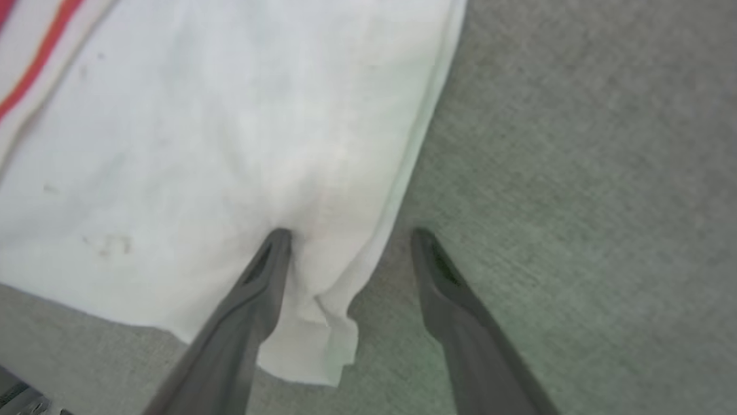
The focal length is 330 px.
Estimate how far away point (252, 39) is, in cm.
8.1
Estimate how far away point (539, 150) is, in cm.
8.4
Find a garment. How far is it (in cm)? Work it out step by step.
Location: (231, 120)
Endpoints: (62, 78), (405, 188)
Apparent size = √((405 − 62)² + (188 − 78)²) = 360 px
Physical size ≈ 9.7 cm
Depth = focal length × physical size ÷ apparent size = 330 × 9.7 ÷ 360 = 8.9 cm
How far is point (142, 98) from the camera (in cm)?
8.8
